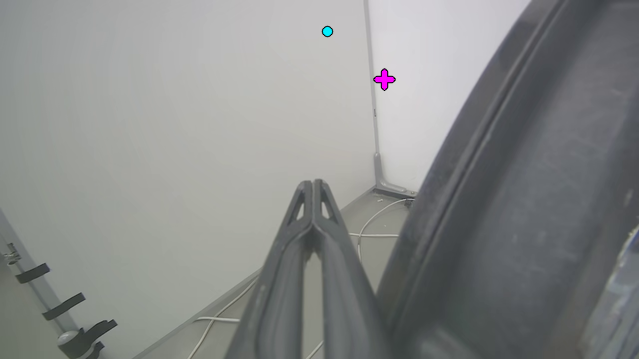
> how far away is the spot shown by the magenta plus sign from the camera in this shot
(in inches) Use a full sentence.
As far as I can tell, the spot shown by the magenta plus sign is 45.1 in from the camera.
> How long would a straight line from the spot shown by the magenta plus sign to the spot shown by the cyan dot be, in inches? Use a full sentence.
Going straight from the spot shown by the magenta plus sign to the spot shown by the cyan dot covers 13.7 in.
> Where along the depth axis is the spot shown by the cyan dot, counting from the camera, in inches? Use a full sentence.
The picture puts the spot shown by the cyan dot at a depth of 38.3 in.
